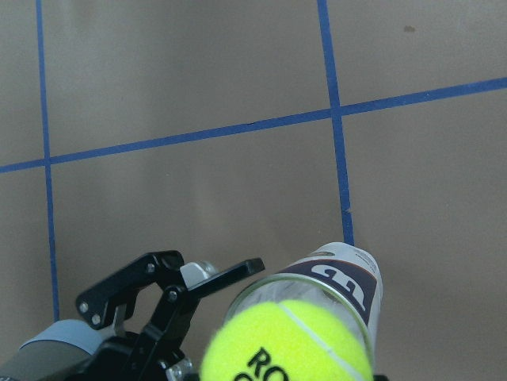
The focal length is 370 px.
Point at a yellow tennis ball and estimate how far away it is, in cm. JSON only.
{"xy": [289, 340], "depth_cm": 12.5}
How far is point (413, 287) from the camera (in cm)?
35.6
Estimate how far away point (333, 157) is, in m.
0.38
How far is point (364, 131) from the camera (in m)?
0.37
